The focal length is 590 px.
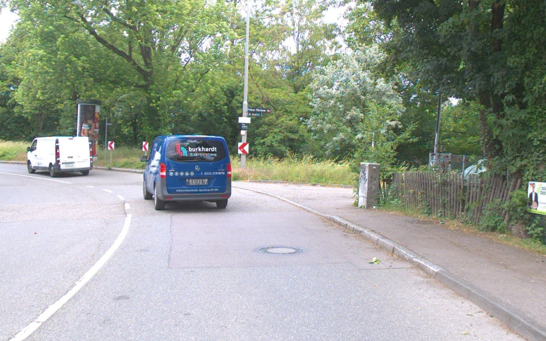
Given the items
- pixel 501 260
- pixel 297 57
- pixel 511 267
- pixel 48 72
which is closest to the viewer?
pixel 511 267

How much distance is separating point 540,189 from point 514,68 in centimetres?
208

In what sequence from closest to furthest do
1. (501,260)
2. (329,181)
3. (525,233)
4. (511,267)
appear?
(511,267), (501,260), (525,233), (329,181)

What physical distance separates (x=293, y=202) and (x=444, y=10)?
7462 mm

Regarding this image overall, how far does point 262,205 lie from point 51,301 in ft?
33.6

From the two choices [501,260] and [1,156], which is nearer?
[501,260]

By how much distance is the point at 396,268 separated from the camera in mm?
7605

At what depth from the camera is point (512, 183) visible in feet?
34.4

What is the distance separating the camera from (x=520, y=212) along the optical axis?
9.94 meters

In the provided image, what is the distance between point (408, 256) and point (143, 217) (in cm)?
700

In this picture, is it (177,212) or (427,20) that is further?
(177,212)

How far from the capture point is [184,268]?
7.78 metres

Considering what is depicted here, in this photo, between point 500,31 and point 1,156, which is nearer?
point 500,31

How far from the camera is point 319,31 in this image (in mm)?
38855

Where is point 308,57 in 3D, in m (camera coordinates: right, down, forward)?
(2.68, -8.04, 44.31)

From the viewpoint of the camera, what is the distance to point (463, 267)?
7.06 meters

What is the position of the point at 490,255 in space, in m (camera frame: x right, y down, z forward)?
(2.95, 1.10, 8.00)

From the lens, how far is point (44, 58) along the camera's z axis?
32.6m

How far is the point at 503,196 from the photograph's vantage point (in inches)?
415

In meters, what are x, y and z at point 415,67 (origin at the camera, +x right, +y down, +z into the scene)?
(3.37, -2.32, 13.92)

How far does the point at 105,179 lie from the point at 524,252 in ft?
75.4

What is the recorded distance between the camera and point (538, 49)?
32.3ft

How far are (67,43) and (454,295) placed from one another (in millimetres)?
34044
